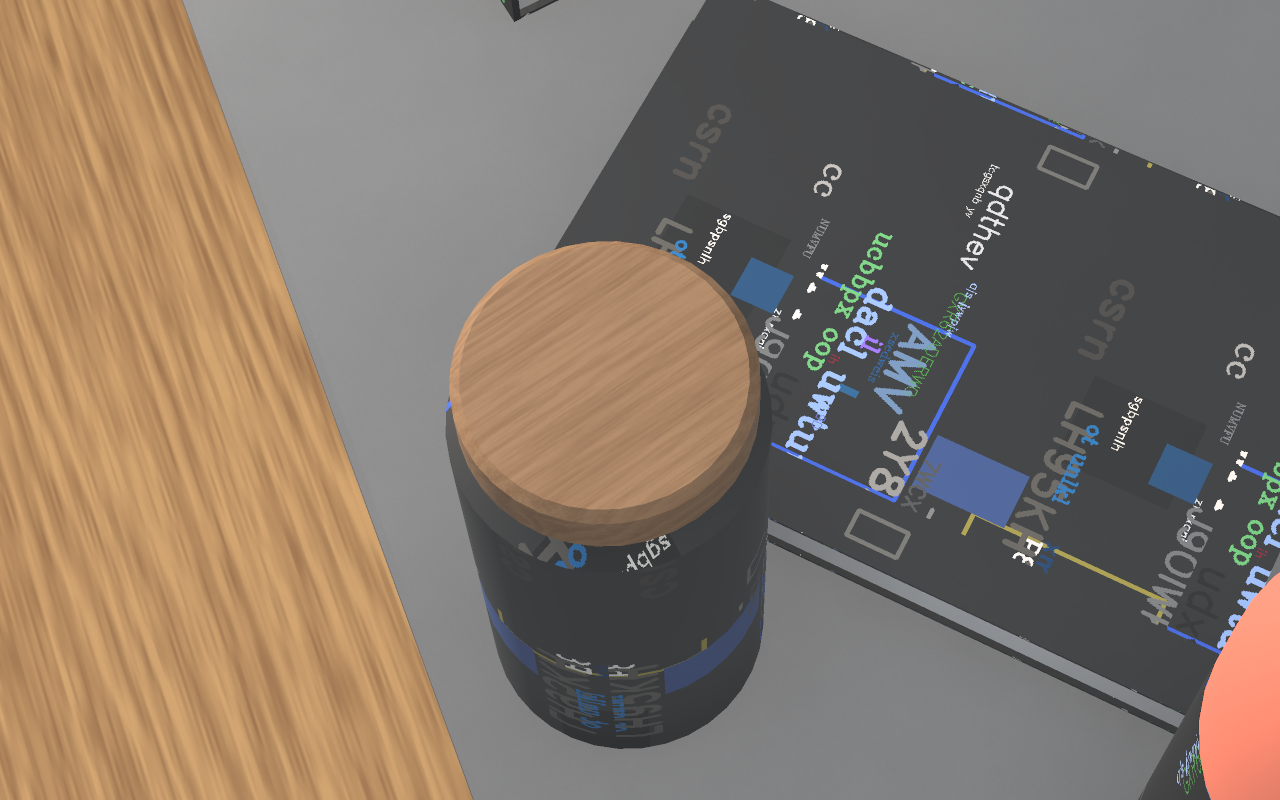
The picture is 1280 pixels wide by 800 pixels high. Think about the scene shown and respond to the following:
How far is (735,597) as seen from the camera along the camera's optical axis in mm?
514

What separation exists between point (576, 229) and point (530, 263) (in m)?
0.144

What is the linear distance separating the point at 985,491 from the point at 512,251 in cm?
13.4

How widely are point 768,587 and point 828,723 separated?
0.036 meters

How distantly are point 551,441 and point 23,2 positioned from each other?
142.9cm

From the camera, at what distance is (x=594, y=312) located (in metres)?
0.468

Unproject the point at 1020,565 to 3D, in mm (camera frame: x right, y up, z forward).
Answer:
(86, -38, 577)

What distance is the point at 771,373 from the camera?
599 millimetres

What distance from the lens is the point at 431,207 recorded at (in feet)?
2.091

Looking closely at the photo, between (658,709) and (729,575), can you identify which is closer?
(729,575)

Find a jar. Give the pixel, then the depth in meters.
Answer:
[615,488], 0.454 meters

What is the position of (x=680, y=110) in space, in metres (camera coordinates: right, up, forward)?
(0.010, 0.072, 0.629)

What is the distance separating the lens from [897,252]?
2.005 ft

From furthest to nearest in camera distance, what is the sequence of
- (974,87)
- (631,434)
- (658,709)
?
(974,87), (658,709), (631,434)

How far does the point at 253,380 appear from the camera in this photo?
166.6 cm

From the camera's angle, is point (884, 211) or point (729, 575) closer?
point (729, 575)

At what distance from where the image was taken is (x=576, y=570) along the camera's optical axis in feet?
1.539

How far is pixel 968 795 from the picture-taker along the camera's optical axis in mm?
572
